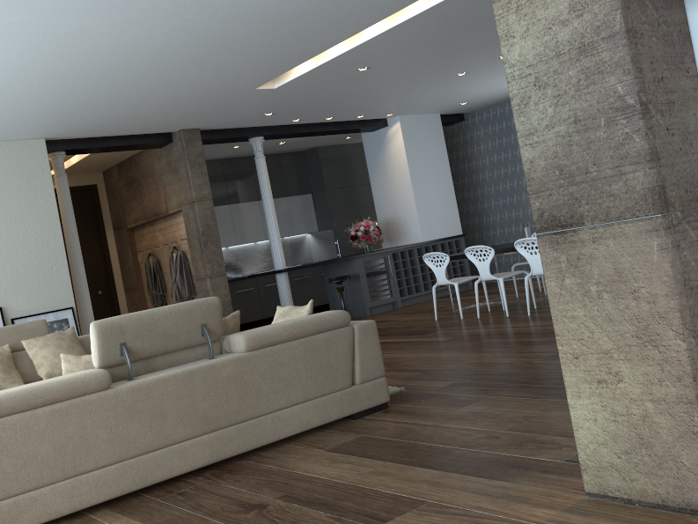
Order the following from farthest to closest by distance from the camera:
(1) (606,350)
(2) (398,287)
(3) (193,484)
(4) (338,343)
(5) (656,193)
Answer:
(2) (398,287) > (4) (338,343) > (3) (193,484) > (1) (606,350) > (5) (656,193)

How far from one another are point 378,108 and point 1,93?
5.90 m

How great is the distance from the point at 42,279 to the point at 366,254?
4.81 metres

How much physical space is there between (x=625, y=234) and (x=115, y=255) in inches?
425

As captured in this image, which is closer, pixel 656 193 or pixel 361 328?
pixel 656 193

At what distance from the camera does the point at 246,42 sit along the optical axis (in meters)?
6.73

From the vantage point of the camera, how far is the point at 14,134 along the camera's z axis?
8.51 m

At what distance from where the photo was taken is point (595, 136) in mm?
2702

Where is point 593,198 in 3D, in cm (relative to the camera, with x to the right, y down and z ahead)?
(85, -22, 275)

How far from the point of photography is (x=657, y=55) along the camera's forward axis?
2.65 meters

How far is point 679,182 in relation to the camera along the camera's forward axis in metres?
2.65

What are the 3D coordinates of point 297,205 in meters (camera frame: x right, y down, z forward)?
(-0.95, -1.04, 14.38)

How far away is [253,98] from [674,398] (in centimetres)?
718

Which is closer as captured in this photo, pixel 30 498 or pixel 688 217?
pixel 688 217

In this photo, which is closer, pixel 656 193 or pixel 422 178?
pixel 656 193

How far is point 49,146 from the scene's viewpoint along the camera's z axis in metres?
9.32

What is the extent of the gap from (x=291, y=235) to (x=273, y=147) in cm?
175

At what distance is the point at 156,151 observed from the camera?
10774mm

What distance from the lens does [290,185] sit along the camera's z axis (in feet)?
47.0

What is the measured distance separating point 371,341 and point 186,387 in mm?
1335

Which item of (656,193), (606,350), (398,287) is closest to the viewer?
(656,193)

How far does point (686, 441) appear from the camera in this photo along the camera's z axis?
2627mm

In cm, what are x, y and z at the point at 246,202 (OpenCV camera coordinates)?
(-182, -106, 1371)
